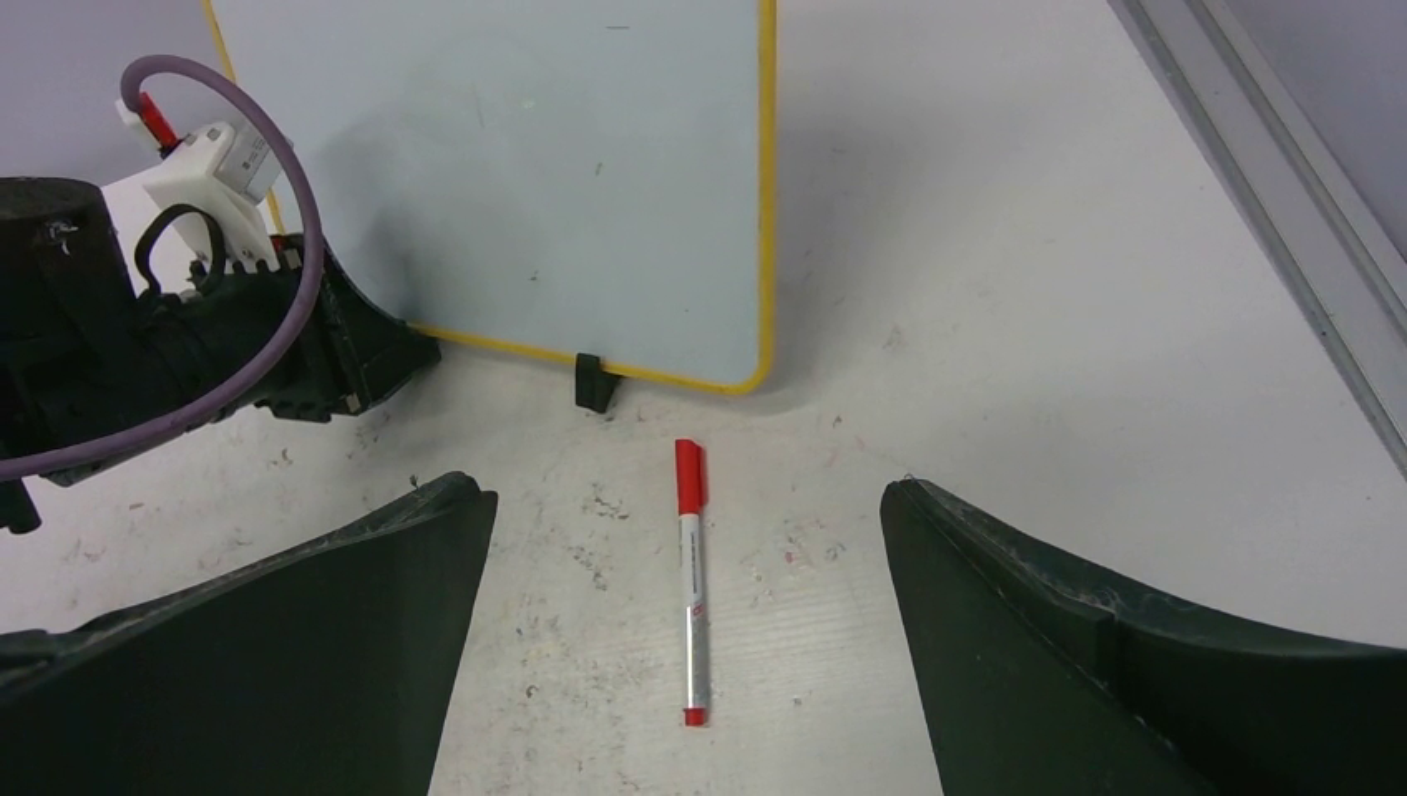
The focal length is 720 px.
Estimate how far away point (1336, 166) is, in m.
0.376
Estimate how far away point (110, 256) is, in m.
0.286
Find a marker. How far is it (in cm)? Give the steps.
Position in the image: (686, 448)
Edge pixels: (689, 439), (698, 725)
Apparent span = √((698 − 689)² + (725 − 439)²) = 286 px
Real span ≈ 13.9 cm
Depth = focal length × real span ÷ apparent span = 720 × 13.9 ÷ 286 = 35.0 cm
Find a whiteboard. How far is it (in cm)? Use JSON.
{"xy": [530, 136], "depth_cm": 35.4}
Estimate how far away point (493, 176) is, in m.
0.375
